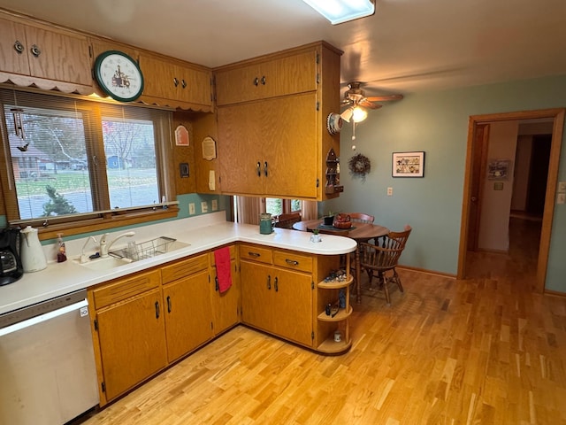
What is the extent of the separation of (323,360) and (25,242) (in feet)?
7.35

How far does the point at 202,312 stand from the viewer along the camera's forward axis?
2.60 meters

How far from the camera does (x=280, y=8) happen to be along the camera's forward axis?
1763 mm

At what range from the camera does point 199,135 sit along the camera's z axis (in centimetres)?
321

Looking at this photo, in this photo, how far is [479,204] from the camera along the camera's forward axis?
5535 mm

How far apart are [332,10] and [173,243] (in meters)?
2.08

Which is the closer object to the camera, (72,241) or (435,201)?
(72,241)

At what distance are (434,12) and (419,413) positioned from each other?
2.43m

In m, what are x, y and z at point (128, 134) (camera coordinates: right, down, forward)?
(-1.31, -0.66, 2.64)

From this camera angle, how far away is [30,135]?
2080 millimetres

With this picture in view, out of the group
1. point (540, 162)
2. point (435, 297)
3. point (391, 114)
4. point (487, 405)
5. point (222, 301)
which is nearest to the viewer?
point (487, 405)

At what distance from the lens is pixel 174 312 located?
2385 millimetres

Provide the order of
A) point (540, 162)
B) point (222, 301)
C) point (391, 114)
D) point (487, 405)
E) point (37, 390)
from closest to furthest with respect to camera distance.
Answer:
point (37, 390)
point (487, 405)
point (222, 301)
point (391, 114)
point (540, 162)

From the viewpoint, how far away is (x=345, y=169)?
497cm

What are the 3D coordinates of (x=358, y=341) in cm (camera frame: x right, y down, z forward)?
(67, 115, 279)

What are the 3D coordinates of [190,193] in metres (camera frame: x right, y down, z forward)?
(-0.95, -0.20, 3.22)

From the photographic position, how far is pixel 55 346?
173cm

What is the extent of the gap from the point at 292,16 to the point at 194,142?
1746 millimetres

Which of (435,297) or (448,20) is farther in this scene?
(435,297)

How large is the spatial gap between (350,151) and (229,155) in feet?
8.01

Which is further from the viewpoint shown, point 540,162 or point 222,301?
point 540,162

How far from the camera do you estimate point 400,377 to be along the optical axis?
7.56 ft

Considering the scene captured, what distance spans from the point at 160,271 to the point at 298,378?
4.20 ft
